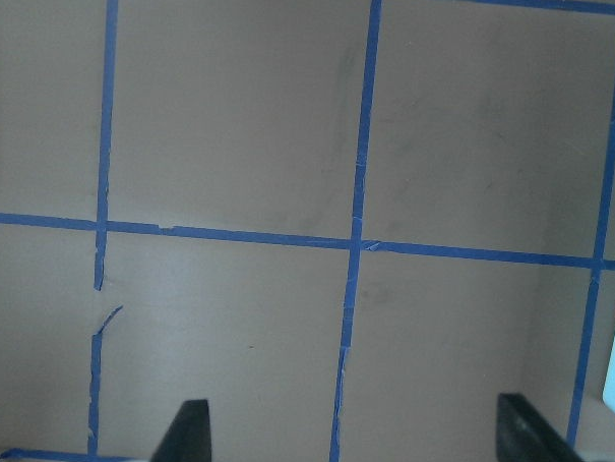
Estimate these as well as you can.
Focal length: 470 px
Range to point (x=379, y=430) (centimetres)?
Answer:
47.8 cm
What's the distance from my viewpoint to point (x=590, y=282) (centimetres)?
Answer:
46.2 cm
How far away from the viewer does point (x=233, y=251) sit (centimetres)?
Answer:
46.3 cm
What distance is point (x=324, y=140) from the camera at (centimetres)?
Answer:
45.2 cm
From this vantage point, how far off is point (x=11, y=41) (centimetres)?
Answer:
44.7 cm
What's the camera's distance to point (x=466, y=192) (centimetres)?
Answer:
45.5 cm
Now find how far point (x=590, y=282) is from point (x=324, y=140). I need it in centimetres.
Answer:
29.7 cm
